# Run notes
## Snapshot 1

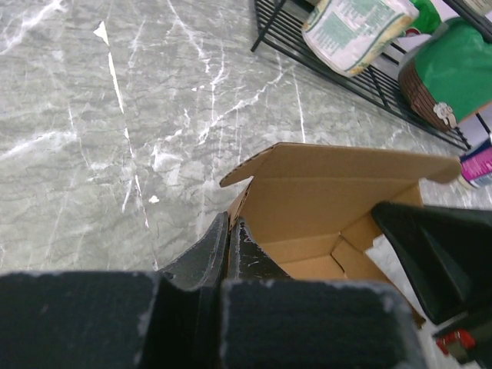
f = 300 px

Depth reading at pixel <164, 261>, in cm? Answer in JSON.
{"answer_cm": 19.5}
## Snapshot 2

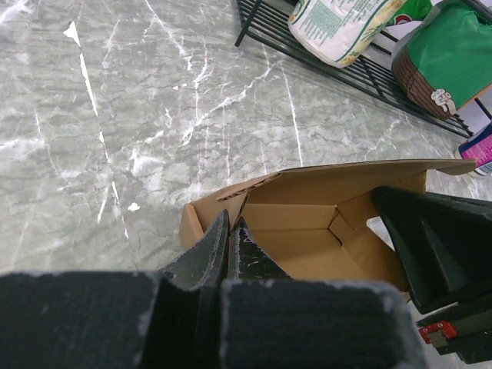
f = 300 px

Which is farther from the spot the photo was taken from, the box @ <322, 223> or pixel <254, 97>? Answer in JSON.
{"answer": "pixel <254, 97>"}
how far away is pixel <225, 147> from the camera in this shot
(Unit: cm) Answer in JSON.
{"answer_cm": 25.2}
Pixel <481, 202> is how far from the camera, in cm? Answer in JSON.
{"answer_cm": 16.0}
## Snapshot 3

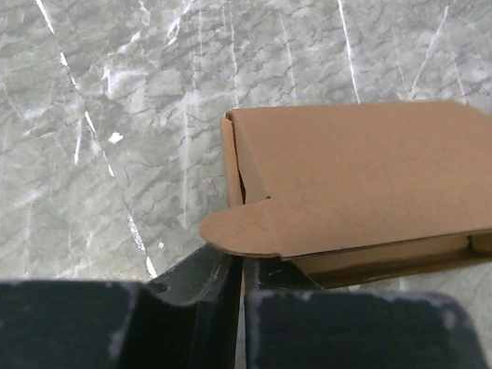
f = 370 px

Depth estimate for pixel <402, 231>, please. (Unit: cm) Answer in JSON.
{"answer_cm": 9.5}
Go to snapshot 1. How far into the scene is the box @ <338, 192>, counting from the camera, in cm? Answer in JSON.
{"answer_cm": 17.8}
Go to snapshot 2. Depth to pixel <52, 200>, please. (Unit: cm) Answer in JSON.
{"answer_cm": 17.2}
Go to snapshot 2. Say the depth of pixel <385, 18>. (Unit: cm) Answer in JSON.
{"answer_cm": 32.6}
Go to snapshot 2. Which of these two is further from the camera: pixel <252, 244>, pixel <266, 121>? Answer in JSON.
{"answer": "pixel <266, 121>"}
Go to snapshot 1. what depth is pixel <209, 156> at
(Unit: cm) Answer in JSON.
{"answer_cm": 25.1}
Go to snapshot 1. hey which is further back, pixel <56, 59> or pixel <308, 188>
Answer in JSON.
{"answer": "pixel <56, 59>"}
